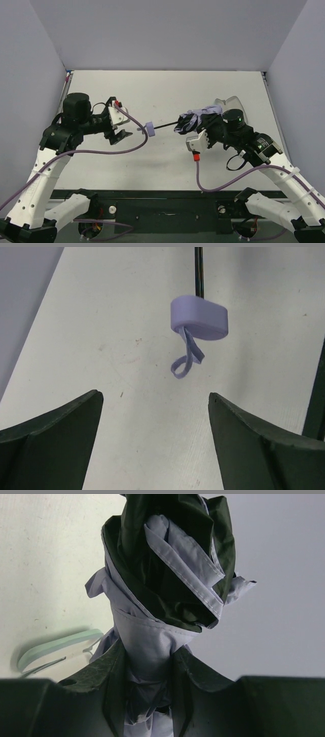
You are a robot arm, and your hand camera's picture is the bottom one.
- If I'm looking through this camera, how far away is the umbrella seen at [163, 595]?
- ~10 centimeters.
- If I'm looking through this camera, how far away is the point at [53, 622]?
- ~41 centimeters.
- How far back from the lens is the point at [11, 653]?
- ~35 centimeters.
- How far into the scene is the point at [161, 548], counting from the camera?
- ~9 centimeters.
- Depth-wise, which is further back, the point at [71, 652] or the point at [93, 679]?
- The point at [71, 652].
